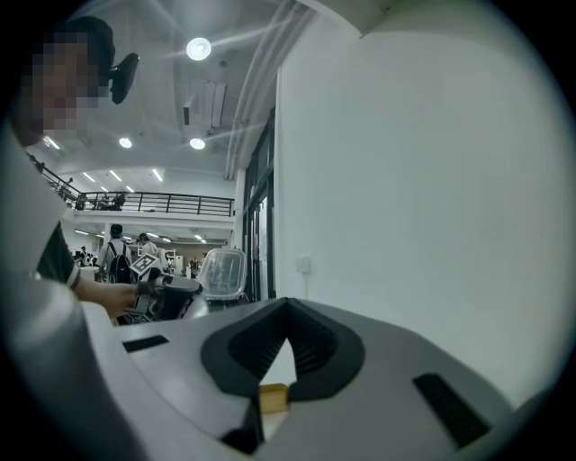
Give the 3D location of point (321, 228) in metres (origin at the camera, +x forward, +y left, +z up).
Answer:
(0.626, -0.153, 0.004)

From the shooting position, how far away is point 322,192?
629mm

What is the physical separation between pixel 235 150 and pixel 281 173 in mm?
3892

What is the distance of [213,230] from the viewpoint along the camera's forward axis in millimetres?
4688

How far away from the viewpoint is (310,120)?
73.6cm

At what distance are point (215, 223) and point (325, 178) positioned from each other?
15.675ft

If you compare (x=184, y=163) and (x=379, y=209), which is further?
(x=184, y=163)

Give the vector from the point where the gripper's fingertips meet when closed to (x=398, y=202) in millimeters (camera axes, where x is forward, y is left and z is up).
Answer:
(216, -318, 130)

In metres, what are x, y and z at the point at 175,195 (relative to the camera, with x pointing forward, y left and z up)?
(4.019, 4.091, 1.205)

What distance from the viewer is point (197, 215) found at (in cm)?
426.7

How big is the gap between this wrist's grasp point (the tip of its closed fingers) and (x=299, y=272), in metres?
0.70

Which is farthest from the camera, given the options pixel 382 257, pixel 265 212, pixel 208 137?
pixel 208 137

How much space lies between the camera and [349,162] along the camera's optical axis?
1.589 ft

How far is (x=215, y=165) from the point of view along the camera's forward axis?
4.70 m

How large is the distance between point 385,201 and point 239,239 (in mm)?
4032

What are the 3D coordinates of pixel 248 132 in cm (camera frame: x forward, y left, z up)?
(314.3, 108.4, 259.8)

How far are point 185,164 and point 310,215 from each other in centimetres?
581.3

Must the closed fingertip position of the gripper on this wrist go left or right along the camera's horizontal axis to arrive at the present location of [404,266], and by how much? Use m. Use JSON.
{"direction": "right", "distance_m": 0.321}

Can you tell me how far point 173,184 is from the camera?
403.4 centimetres

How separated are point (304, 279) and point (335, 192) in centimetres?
48.2

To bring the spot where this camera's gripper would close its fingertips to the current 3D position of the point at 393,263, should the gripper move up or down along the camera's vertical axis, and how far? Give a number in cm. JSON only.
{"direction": "down", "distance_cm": 4.5}

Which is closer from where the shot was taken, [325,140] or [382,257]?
[382,257]

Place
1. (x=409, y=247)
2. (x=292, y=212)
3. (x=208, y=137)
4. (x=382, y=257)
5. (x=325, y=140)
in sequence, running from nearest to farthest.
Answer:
(x=409, y=247) → (x=382, y=257) → (x=325, y=140) → (x=292, y=212) → (x=208, y=137)

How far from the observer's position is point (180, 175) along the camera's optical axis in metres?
4.18

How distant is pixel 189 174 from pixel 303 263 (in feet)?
18.99

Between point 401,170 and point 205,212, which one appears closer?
point 401,170

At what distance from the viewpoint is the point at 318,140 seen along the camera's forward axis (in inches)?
26.22
